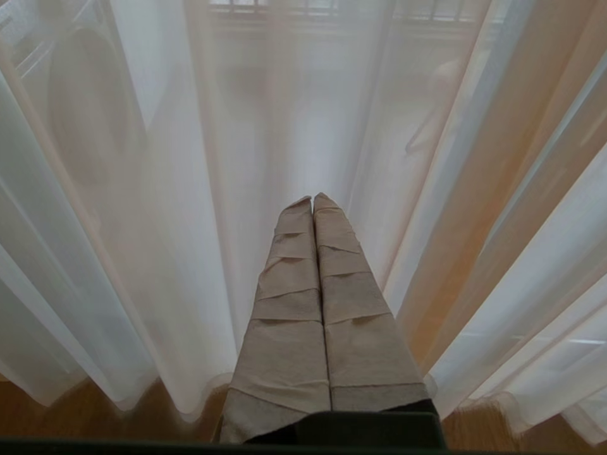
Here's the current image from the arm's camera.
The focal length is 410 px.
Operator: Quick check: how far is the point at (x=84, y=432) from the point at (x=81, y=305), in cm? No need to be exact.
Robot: Roughly 42 centimeters.
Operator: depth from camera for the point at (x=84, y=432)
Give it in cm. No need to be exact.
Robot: Roughly 103 centimeters.
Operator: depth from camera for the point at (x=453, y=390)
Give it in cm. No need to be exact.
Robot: Roughly 98 centimeters.
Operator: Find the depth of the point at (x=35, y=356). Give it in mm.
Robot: Roughly 964 millimeters.
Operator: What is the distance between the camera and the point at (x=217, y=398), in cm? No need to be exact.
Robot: Roughly 110 centimeters.
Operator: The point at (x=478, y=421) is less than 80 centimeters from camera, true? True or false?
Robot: False.
